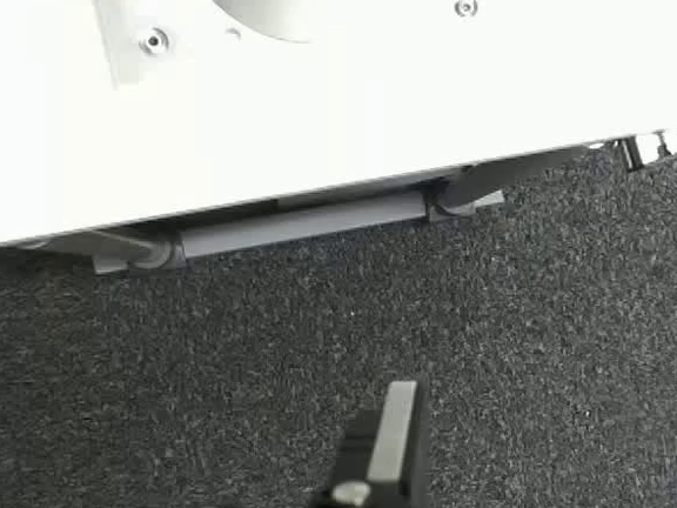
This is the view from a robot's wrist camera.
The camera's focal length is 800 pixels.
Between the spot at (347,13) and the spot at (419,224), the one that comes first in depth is the spot at (347,13).
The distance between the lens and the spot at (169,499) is 1.3 metres.
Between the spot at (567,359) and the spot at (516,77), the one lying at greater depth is the spot at (567,359).
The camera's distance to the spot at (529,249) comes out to 1.3 metres.
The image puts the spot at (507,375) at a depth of 1.3 metres.
